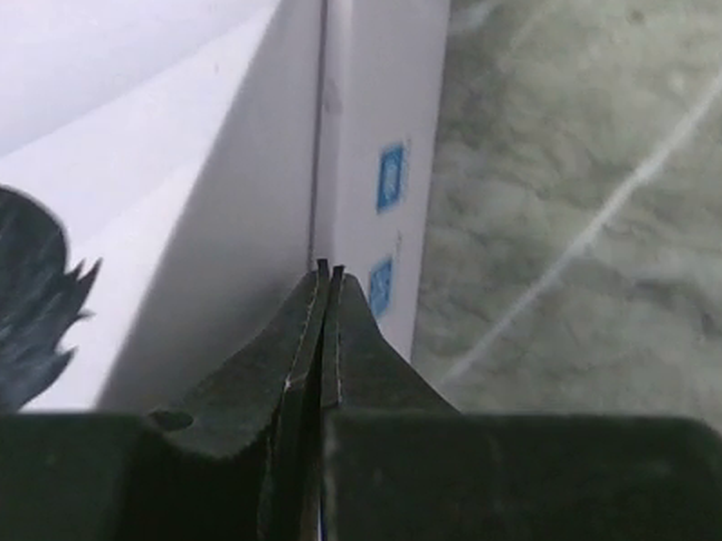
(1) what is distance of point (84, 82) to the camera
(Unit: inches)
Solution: ~5.2 in
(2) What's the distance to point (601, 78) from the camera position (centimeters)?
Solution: ~17.4 cm
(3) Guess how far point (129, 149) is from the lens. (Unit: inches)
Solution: ~4.8 in
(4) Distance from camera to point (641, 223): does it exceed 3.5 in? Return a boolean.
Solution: True
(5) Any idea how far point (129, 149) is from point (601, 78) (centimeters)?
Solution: ~11.6 cm
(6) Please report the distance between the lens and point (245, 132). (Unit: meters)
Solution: ~0.125 m
